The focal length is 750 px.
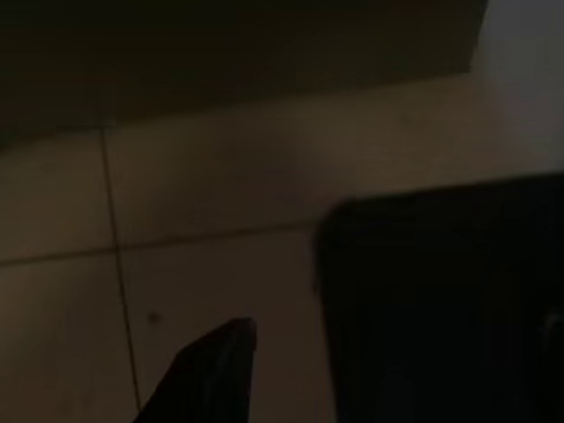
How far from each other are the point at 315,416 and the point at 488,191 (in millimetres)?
249

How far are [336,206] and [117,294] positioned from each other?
0.215 m

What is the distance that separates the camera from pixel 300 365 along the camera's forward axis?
0.658 m

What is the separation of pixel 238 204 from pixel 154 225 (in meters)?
0.079

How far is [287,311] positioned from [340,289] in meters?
0.051

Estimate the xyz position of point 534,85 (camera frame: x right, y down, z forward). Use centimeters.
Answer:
(21.5, -10.7, 62.6)

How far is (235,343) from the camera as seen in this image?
98 millimetres

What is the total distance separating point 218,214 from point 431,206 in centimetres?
18.8

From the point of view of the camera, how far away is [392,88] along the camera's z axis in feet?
2.121

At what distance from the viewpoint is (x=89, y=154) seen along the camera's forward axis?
2.282 feet

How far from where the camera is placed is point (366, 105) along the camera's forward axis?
650mm

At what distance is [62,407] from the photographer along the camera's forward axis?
0.702 meters

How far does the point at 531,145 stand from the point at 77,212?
40.6cm

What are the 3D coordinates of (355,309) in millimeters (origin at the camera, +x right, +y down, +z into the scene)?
(65, 86, 649)

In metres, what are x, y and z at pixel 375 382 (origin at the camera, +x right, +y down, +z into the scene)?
(0.083, 0.151, 0.644)

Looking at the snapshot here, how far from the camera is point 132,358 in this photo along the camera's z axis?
687mm

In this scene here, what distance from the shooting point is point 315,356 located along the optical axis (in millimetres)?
655

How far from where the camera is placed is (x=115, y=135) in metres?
0.691
